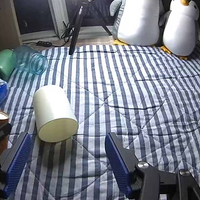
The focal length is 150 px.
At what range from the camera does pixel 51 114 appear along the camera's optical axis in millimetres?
246

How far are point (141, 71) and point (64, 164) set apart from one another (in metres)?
0.32

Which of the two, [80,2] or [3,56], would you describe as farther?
[80,2]

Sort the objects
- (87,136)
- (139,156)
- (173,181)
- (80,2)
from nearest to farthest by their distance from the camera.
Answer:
(173,181) → (139,156) → (87,136) → (80,2)

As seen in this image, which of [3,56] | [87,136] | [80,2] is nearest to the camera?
[87,136]

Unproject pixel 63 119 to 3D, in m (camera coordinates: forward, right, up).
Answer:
(0.249, -0.061, -0.033)

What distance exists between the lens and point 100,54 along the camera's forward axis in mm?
480

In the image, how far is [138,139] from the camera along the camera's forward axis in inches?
11.62

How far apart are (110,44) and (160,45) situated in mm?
198

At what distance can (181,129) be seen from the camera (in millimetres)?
305

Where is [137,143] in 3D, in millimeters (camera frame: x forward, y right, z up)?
(289, 77, -86)

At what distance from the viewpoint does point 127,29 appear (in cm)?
49.3

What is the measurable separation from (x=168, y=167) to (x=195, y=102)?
0.20 m

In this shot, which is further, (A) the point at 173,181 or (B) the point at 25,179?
(B) the point at 25,179

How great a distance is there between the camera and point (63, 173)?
24.9 centimetres

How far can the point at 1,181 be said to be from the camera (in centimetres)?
6.0

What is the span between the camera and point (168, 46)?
485 millimetres

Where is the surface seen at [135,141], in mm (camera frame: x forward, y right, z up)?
(291, 74, -83)

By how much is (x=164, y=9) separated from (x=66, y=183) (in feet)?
2.01

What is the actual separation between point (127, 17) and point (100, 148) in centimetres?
43.5

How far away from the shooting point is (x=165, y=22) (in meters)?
0.47
